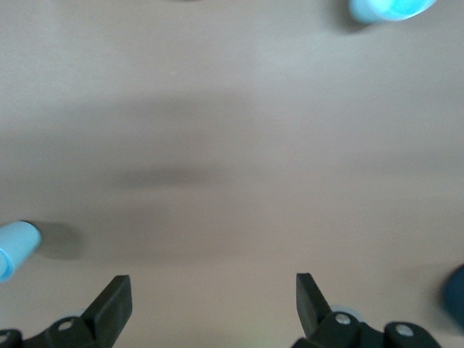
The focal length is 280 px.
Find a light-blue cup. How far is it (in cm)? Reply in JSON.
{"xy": [366, 11], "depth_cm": 33.4}
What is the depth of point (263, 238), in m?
0.501
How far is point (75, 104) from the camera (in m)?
0.431
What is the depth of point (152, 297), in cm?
55.1
